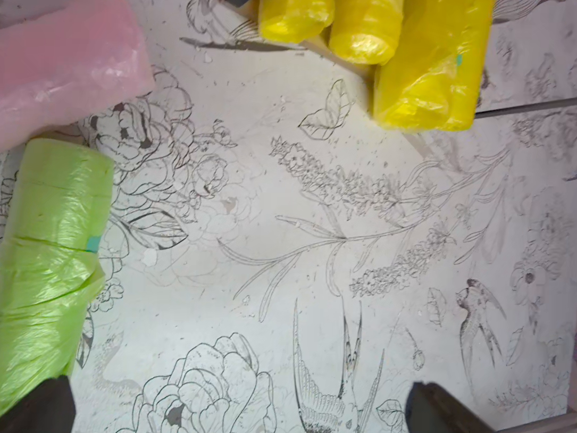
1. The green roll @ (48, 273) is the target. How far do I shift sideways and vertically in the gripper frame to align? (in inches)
3.9 left, 1.0 down
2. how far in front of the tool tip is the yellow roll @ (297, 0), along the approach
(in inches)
8.1
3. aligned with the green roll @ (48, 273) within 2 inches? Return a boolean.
False
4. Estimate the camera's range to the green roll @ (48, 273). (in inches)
7.2
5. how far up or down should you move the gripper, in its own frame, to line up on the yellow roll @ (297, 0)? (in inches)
3.6 up
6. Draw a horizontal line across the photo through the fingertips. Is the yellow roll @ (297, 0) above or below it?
Above
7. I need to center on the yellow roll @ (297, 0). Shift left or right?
right
